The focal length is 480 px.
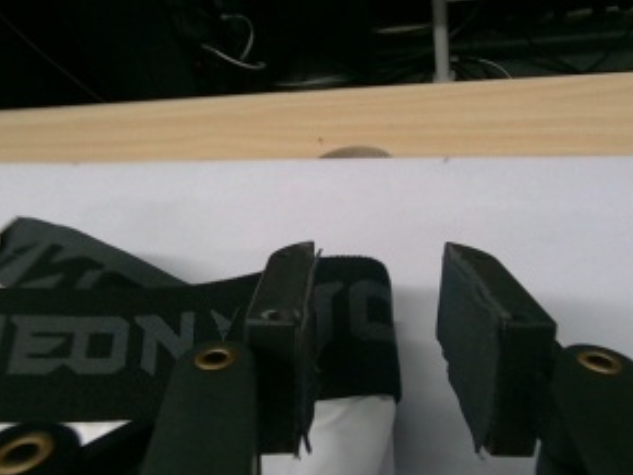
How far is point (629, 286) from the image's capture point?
0.134 m

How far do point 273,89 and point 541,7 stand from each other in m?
0.912

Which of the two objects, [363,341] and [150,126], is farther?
[150,126]

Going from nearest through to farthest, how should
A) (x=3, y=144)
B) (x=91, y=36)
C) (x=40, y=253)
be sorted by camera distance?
(x=40, y=253), (x=3, y=144), (x=91, y=36)

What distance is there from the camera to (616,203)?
156mm

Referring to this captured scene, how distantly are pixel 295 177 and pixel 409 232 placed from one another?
0.207 feet

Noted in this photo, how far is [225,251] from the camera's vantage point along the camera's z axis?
18.7cm

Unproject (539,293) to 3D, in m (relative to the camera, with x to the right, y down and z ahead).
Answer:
(0.067, 0.017, 0.140)

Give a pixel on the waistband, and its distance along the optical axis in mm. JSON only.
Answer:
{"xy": [84, 346], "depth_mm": 129}

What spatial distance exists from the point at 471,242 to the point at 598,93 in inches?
5.45

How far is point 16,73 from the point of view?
3.975 ft

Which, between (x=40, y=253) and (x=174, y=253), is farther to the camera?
(x=174, y=253)

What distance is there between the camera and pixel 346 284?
102 mm

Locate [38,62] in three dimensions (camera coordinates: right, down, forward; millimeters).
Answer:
(-717, -451, 1257)

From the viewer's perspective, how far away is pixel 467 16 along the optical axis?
148.4cm

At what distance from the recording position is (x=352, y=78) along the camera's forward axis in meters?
1.475

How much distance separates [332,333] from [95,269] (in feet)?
0.265

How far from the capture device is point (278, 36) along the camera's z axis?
1.523 metres
